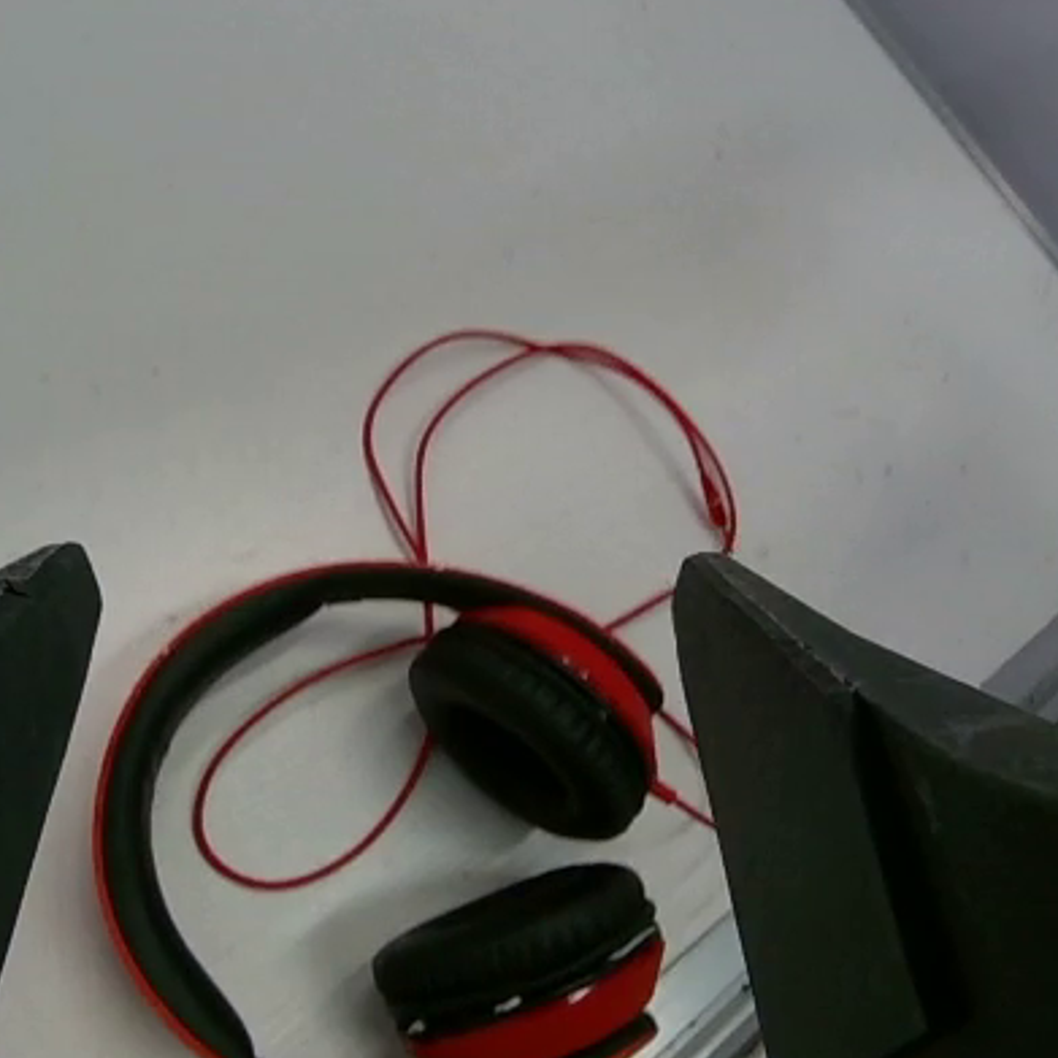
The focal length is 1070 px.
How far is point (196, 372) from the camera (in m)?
0.412
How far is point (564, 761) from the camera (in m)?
0.334
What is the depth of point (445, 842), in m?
0.376
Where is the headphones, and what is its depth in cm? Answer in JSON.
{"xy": [526, 986], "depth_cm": 30.0}
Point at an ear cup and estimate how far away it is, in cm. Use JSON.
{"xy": [520, 726], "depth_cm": 33.6}
